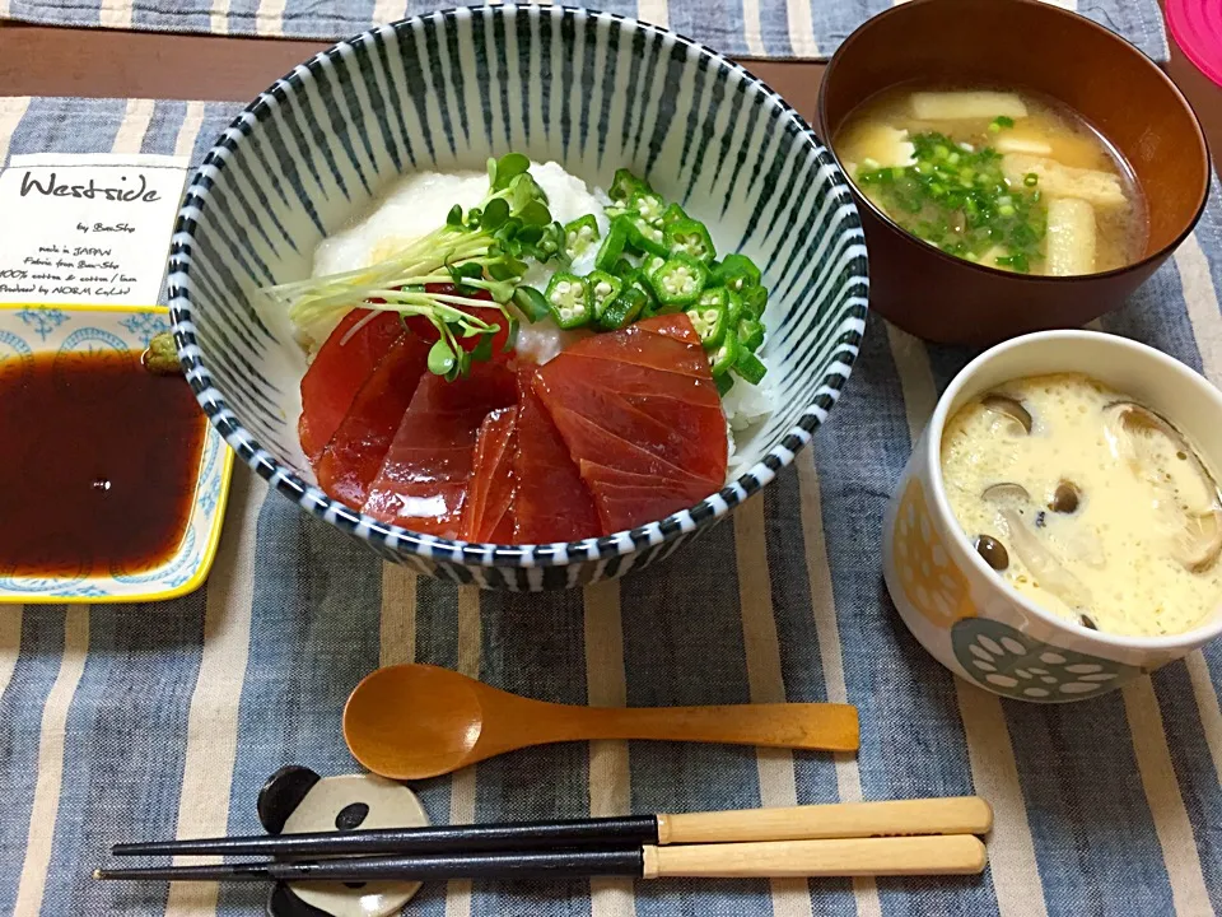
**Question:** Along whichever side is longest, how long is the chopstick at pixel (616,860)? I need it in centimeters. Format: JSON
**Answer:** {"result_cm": 21.4}

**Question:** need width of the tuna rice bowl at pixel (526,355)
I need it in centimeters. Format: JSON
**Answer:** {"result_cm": 12.9}

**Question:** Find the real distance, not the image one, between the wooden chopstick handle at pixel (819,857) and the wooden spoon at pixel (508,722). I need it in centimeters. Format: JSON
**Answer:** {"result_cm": 8.3}

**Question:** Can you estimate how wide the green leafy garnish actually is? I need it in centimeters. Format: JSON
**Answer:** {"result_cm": 3.5}

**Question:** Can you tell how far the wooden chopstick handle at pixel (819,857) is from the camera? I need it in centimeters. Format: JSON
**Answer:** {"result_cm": 30.0}

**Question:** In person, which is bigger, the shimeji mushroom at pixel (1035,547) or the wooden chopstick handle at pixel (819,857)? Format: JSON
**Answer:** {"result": "wooden chopstick handle"}

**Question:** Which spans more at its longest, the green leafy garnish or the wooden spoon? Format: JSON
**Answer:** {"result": "wooden spoon"}

